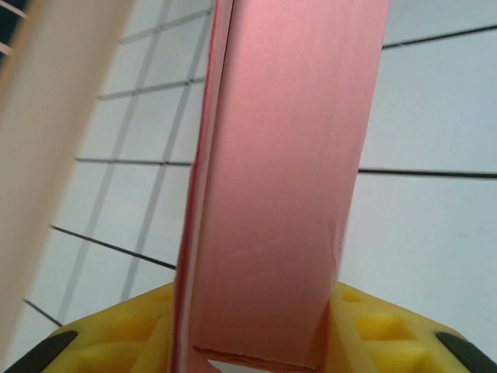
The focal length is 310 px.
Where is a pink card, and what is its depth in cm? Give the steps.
Pixel: (292, 74)
Endpoints: (192, 173), (351, 196)
Apparent size = sqrt((351 - 192)**2 + (196 - 173)**2) = 161 px
True size ~ 4.3 cm
Depth = focal length * true size / apparent size = 310 * 4.3 / 161 = 8.3 cm
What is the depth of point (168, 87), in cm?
37.3
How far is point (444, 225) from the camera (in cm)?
17.6
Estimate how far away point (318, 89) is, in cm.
8.0
